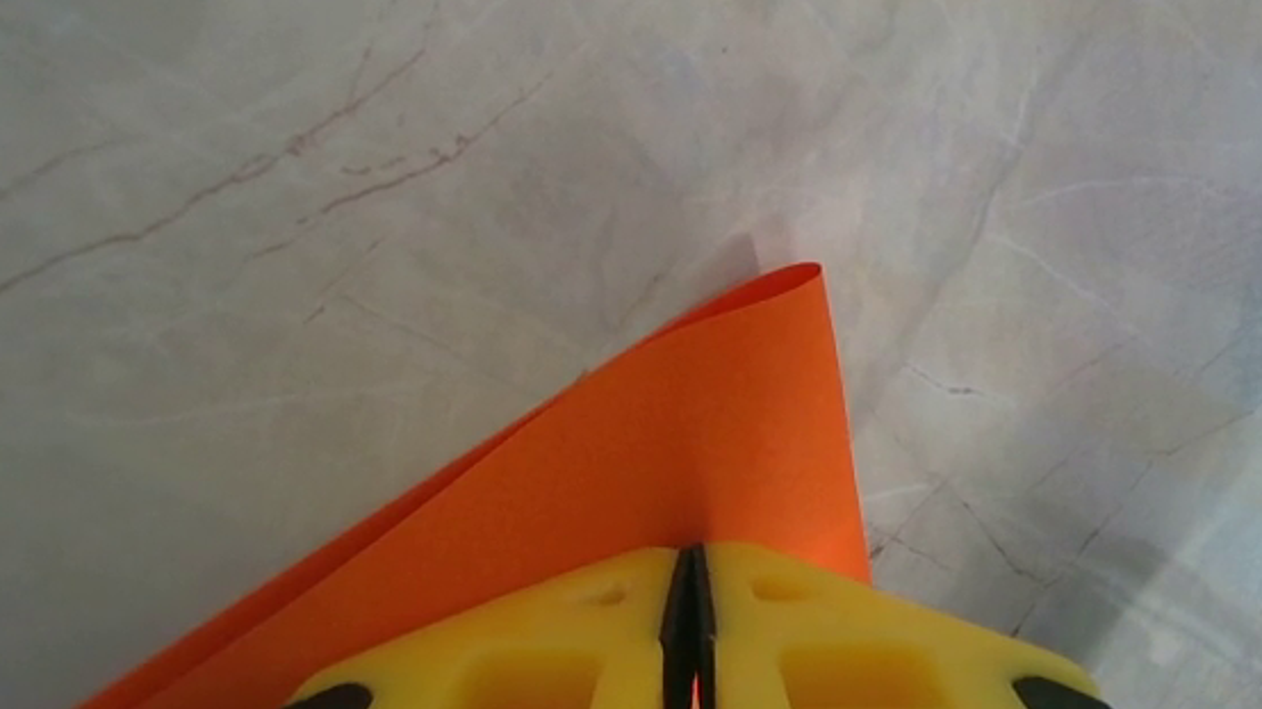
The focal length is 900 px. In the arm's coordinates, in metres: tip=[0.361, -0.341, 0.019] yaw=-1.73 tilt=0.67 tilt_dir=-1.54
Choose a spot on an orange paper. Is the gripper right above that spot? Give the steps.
Orange paper: at (645, 450)
Going straight down, the gripper lands at: (682, 584)
Gap right in the image: about -0.006 m
Gap up in the image: about 0.019 m
Image right, in the arm's axes = (cos(yaw), sin(yaw)) = (cos(-1.73), sin(-1.73)) = (-0.159, -0.987)
Image up, in the arm's axes = (-sin(yaw), cos(yaw)) = (0.987, -0.159)
Move = gap right * image right + gap up * image up = -0.006 * (-0.159, -0.987) + 0.019 * (0.987, -0.159) = (0.020, 0.003) m
Goal = tip + move = (0.361, -0.341) + (0.020, 0.003) = (0.381, -0.338) m
Length of the move = sqrt(0.020^2 + 0.003^2) = 0.02022 m
Lined up (within 0.02 m)? 0.02022 >= 0.02, so no
